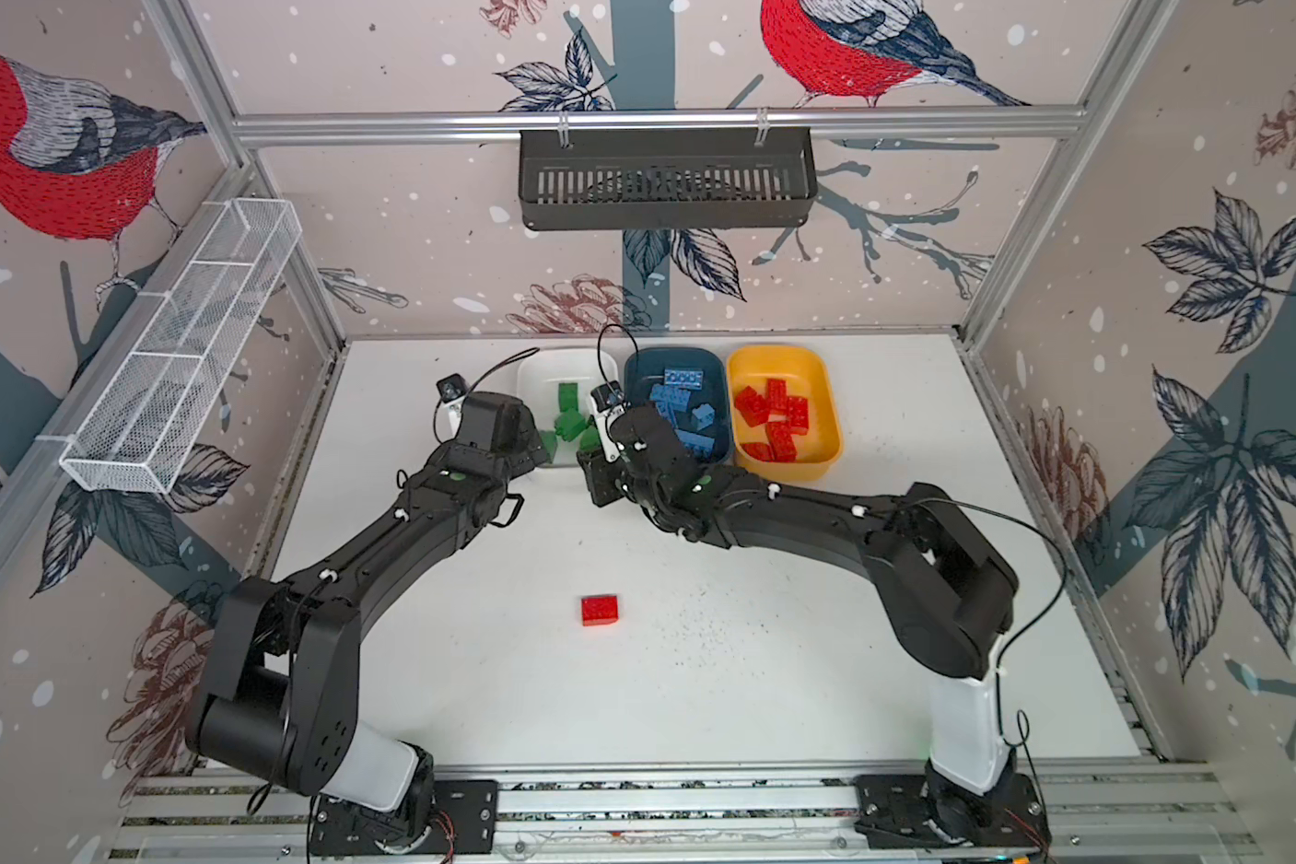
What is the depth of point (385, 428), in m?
1.114
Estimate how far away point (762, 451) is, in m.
1.065
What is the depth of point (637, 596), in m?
0.911
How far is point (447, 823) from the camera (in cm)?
73.6
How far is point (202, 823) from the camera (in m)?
0.758
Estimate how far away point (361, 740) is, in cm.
54.9
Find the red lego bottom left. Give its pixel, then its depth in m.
(598, 610), 0.893 m
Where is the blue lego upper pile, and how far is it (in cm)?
(694, 379), 115.2 cm
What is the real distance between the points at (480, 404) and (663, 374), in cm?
49.6
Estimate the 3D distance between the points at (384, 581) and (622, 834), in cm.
44.7
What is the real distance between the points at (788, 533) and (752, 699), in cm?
34.9
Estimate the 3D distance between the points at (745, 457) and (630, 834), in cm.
49.9
